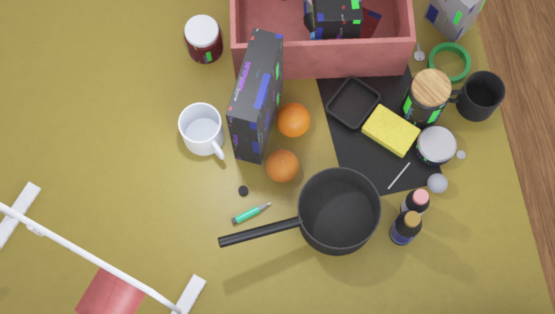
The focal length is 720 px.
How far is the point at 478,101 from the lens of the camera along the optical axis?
5.303 ft

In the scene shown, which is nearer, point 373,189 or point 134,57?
point 373,189

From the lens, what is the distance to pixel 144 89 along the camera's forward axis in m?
1.636

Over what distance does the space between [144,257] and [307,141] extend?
1.420 feet

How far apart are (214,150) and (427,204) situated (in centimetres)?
46.4

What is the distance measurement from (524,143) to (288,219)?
1.323 meters

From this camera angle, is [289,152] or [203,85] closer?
[289,152]

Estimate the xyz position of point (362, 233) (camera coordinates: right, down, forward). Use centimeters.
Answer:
(17.9, 16.3, 152.6)

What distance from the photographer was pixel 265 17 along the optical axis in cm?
168.1

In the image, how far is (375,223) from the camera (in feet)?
4.838

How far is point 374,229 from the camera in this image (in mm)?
1436

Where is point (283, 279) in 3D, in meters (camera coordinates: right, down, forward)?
(0.012, 0.255, 1.505)

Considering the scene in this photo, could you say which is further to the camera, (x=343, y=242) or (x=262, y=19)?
(x=262, y=19)

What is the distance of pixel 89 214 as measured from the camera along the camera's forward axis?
1550mm

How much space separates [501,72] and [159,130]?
1.431 metres

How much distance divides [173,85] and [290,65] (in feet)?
0.908

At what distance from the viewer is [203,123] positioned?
5.266 ft

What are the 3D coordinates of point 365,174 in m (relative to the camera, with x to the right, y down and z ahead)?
(0.192, 0.039, 1.568)

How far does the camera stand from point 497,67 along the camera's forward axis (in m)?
2.550

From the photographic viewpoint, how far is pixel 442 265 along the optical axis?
1511 mm

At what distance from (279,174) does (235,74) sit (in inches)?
10.03
